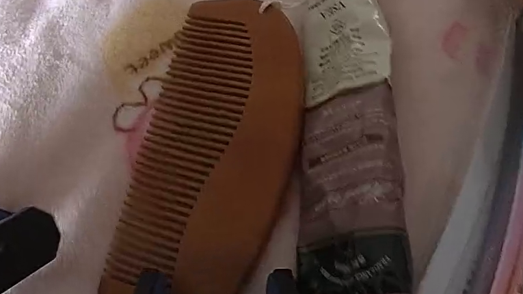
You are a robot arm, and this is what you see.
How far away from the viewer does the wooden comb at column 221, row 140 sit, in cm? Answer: 12.9 centimetres, roughly.
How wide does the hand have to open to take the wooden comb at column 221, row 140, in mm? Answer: About 48 millimetres.
